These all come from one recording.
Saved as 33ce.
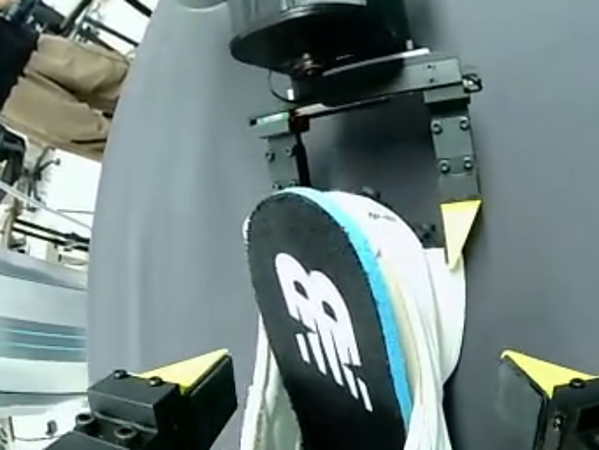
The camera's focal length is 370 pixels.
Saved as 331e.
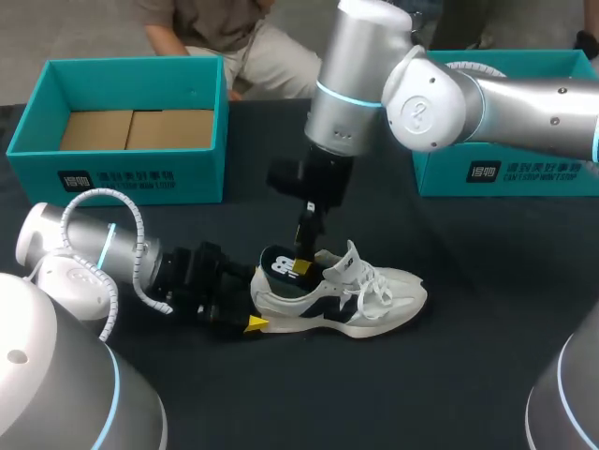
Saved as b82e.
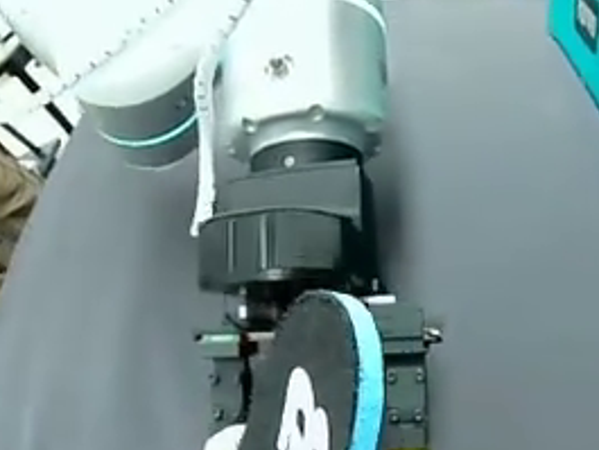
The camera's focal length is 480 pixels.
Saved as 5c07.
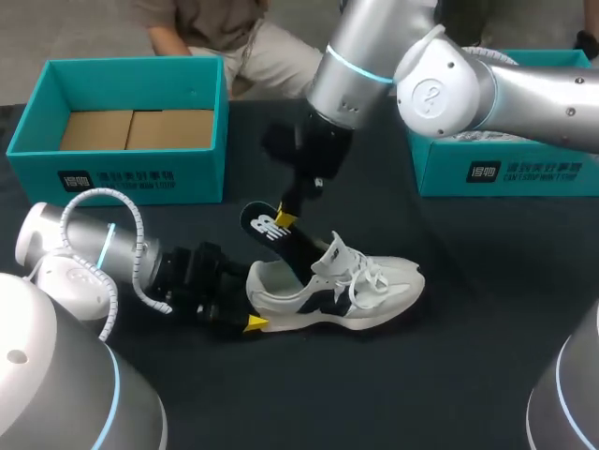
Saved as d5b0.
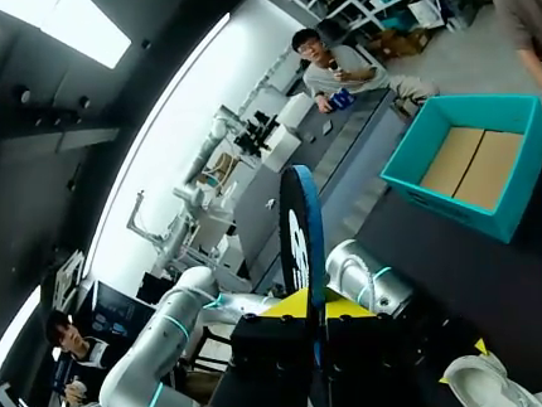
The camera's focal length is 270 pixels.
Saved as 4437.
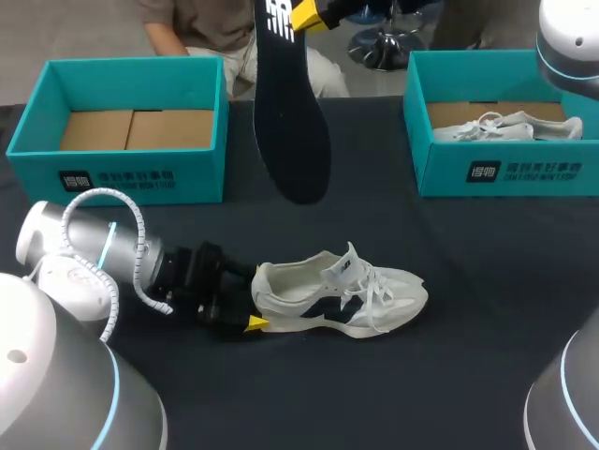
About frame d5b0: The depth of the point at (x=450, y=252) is 0.510 m.
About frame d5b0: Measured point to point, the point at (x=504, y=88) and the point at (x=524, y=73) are 0.240 m apart.
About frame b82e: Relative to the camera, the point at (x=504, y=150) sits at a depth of 0.362 m.
